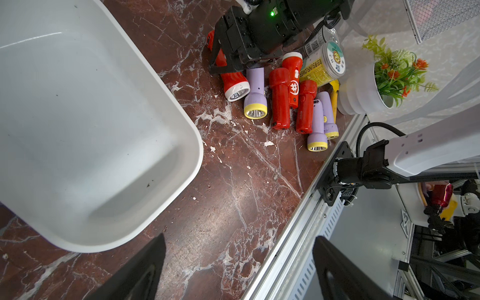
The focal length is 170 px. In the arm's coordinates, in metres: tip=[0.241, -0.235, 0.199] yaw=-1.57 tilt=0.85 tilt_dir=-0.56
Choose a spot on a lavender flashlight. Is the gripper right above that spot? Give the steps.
Lavender flashlight: at (255, 100)
Going straight down, the gripper lands at: (173, 209)
Gap right in the image: about 0.121 m
Gap up in the image: about 0.178 m
Image right, in the arm's axes = (cos(yaw), sin(yaw)) = (cos(-1.57), sin(-1.57)) = (0.001, -1.000)
Image up, in the arm's axes = (-sin(yaw), cos(yaw)) = (1.000, 0.001)
Move = gap right * image right + gap up * image up = 0.121 * (0.001, -1.000) + 0.178 * (1.000, 0.001) = (0.178, -0.121) m
New position = tip + move = (0.241, -0.235) + (0.178, -0.121) = (0.419, -0.356) m
Distance to move = sqrt(0.178^2 + (-0.121)^2) = 0.215 m
Lined up (within 0.02 m)? 0.215 >= 0.02, so no
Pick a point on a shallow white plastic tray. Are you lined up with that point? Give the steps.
Shallow white plastic tray: at (102, 148)
Going straight down, the gripper lands at: (173, 209)
Gap right in the image: about -0.095 m
Gap up in the image: about 0.076 m
Image right, in the arm's axes = (cos(yaw), sin(yaw)) = (cos(-1.57), sin(-1.57)) = (0.001, -1.000)
Image up, in the arm's axes = (-sin(yaw), cos(yaw)) = (1.000, 0.001)
Move = gap right * image right + gap up * image up = -0.095 * (0.001, -1.000) + 0.076 * (1.000, 0.001) = (0.076, 0.095) m
New position = tip + move = (0.241, -0.235) + (0.076, 0.095) = (0.317, -0.140) m
Distance to move = sqrt(0.076^2 + 0.095^2) = 0.122 m
Lined up (within 0.02 m)? 0.122 >= 0.02, so no
